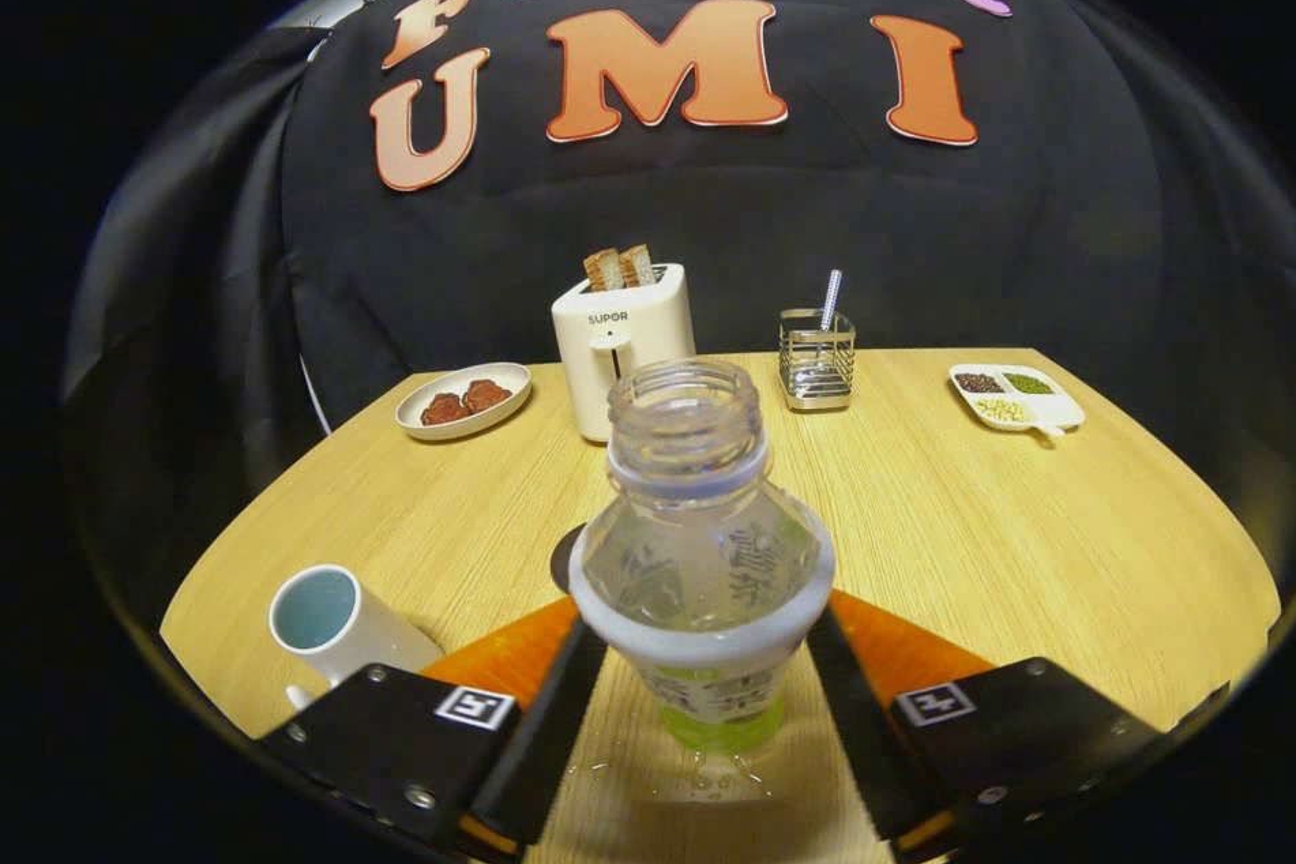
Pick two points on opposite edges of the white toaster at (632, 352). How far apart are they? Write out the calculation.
Actual size ≈ 12.3 cm
Edge pixels: (563, 367), (693, 340)
Apparent size = √((693 - 563)² + (367 - 340)²) = 133 px
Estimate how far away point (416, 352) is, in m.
0.767
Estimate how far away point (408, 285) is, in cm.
69.1
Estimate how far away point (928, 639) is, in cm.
9.7
